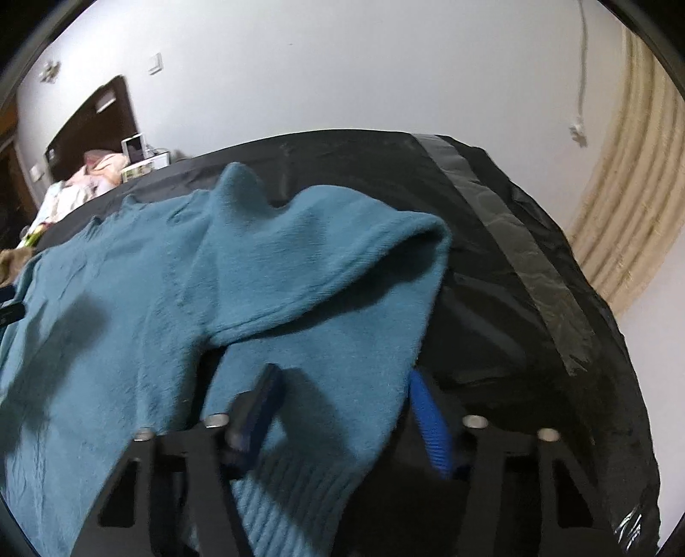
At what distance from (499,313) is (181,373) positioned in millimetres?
210

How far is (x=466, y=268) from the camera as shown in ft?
0.633

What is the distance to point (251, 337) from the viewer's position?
0.147 metres

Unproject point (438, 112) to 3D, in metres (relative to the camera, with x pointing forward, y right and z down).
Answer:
(0.625, 0.281, -0.586)

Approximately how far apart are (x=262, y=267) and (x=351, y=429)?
0.104 metres

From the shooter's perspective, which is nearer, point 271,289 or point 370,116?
point 271,289

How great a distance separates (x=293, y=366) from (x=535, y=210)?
0.338 meters

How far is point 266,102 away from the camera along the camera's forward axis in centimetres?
69.3

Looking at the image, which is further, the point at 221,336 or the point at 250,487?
the point at 221,336

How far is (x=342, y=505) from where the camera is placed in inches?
3.78

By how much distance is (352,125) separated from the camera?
28.63 inches

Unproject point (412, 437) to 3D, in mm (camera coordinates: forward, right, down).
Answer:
(119, 33, 68)

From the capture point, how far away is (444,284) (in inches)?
7.22

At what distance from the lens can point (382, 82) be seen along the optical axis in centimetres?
59.0

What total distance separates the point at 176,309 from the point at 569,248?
396 mm

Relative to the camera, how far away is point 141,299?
0.159m

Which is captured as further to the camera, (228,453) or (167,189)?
(167,189)

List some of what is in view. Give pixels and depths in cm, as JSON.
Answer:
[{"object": "black cover", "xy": [492, 300], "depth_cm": 17.4}, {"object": "grey tape strip", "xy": [513, 240], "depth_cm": 21.7}]
